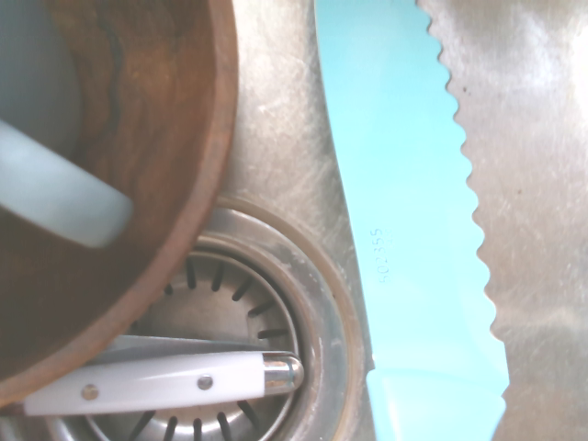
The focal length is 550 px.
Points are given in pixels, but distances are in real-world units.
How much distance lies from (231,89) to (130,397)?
101mm

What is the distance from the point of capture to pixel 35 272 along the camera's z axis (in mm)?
170

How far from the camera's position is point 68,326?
0.152m

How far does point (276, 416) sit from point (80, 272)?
86 mm

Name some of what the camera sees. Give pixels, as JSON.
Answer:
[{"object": "knife", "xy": [413, 230]}, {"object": "drain", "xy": [239, 340]}]

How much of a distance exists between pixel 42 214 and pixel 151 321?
10.1cm

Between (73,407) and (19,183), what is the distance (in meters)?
0.097

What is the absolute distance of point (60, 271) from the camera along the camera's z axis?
0.169 metres

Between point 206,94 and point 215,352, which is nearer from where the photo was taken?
point 206,94

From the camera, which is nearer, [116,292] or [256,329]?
[116,292]

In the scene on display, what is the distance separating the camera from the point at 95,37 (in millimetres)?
176

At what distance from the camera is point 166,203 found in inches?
6.19

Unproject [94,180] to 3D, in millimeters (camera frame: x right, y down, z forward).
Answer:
(-42, -9, 117)

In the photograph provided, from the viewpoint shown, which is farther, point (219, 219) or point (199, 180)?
point (219, 219)

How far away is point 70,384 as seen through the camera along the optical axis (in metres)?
0.174

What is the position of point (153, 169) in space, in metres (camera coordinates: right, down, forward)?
(-0.042, -0.016, 0.167)

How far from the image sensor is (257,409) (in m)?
0.202

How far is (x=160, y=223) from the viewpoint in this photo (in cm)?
15.5
